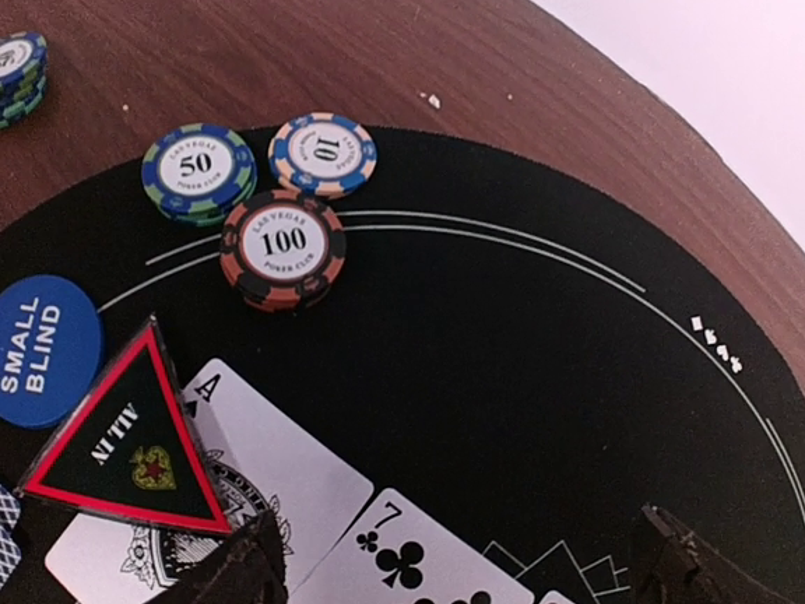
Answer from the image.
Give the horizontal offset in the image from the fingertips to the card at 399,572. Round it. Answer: 2 centimeters left
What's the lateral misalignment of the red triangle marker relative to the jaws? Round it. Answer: 9 centimeters left
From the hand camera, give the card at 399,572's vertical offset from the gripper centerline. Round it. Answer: 4 centimeters down
